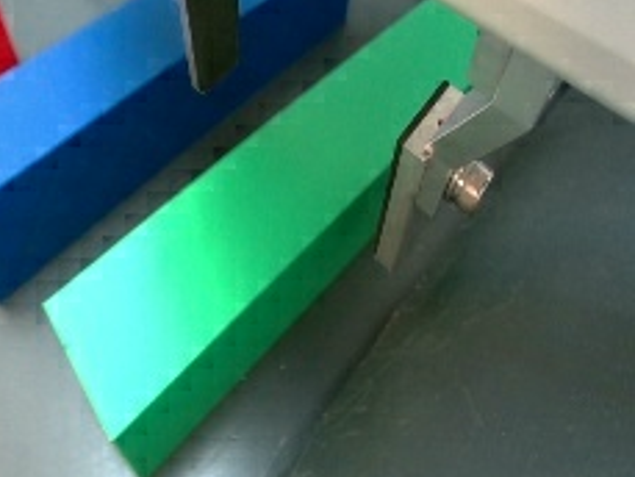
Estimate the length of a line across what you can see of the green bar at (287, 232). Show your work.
Actual size: about 5.4 cm
Edge pixels: (220, 164), (333, 278)
Size in the image = sqrt((333 - 220)^2 + (278 - 164)^2) = 161 px
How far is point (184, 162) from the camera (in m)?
0.193
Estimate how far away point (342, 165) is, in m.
0.147
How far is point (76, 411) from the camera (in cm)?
14.4
